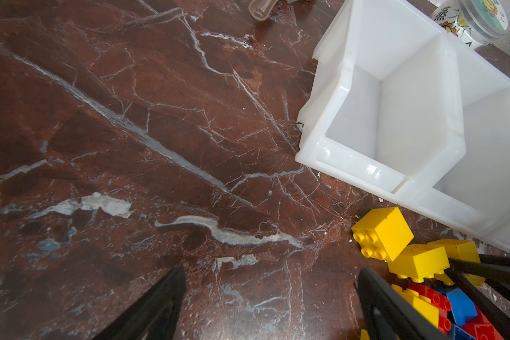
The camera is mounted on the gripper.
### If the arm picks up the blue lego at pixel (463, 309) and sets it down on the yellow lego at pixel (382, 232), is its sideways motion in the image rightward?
no

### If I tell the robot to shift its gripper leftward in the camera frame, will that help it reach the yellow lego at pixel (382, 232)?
no

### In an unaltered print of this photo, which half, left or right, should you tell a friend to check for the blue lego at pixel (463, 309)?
right

